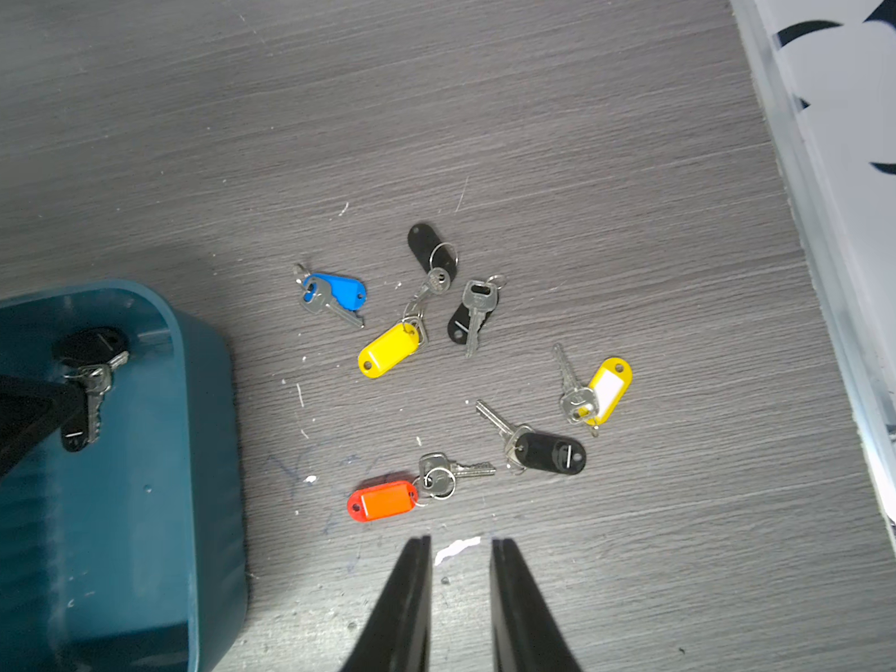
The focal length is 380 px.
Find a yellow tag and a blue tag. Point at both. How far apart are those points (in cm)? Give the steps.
Yellow tag: pixel (388, 348), depth ≈ 27.3 cm
Blue tag: pixel (335, 290), depth ≈ 28.7 cm
Gap in the image plane ≈ 5.9 cm
Depth gap = 28.7 − 27.3 = 1.4 cm
Total distance = √(gap in the image plane² + depth gap²) = √(5.9² + 1.4²) = 6.1 cm
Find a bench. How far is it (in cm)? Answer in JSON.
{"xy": [649, 175], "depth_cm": 29.0}
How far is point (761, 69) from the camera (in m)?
0.300
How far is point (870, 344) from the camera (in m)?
0.266
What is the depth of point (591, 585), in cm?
25.2
